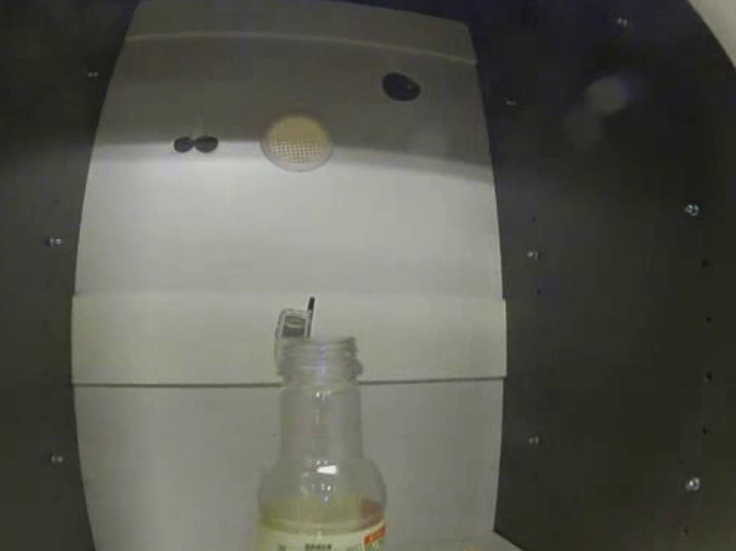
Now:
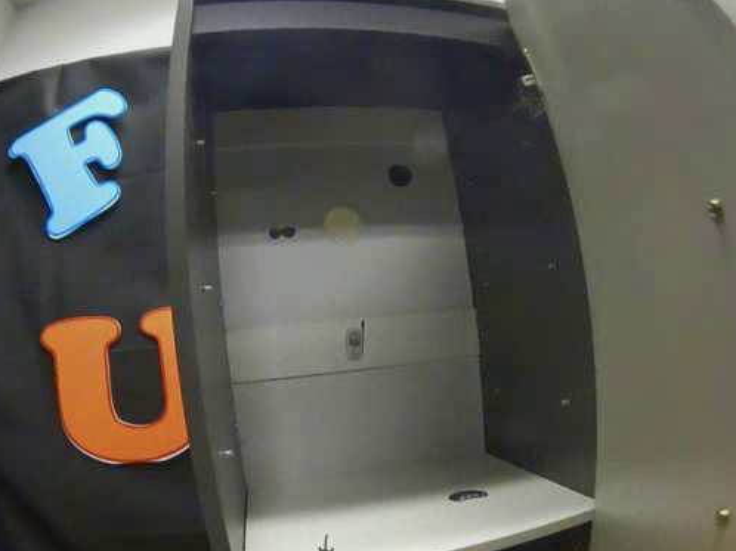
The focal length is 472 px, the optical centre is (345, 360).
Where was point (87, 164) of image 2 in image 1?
hidden
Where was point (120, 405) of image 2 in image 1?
hidden
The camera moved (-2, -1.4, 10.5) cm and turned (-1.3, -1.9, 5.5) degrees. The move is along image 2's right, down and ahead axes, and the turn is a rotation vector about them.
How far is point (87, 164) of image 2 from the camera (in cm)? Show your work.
In image 1: hidden, so can't triangulate
Depth by eye ≈ 70.8 cm
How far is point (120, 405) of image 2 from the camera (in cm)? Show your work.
In image 1: hidden, so can't triangulate
Depth by eye ≈ 72.5 cm
